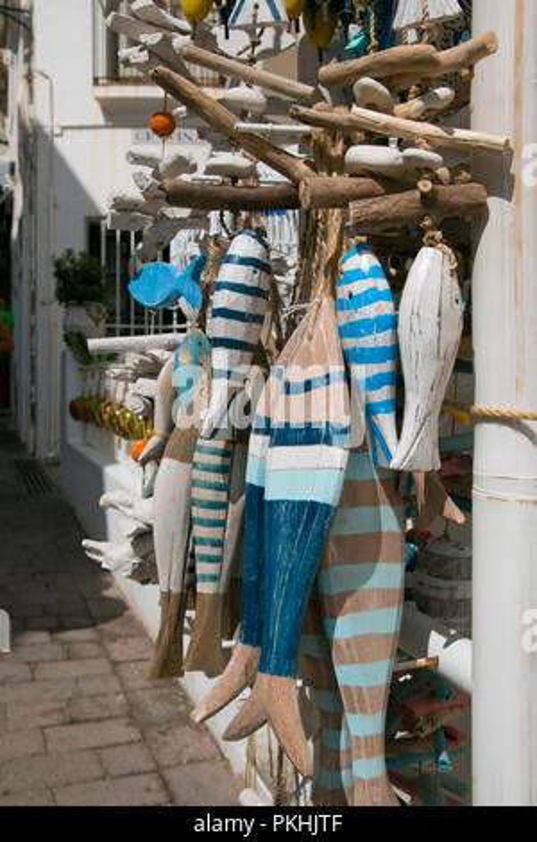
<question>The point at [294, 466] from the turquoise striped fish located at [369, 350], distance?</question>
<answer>0.14 meters</answer>
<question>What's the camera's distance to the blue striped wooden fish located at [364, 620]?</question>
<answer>1.28 meters</answer>
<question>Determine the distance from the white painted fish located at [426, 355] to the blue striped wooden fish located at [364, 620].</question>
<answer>0.27 meters</answer>
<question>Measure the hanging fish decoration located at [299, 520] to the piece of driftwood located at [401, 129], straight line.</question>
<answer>0.39 meters</answer>
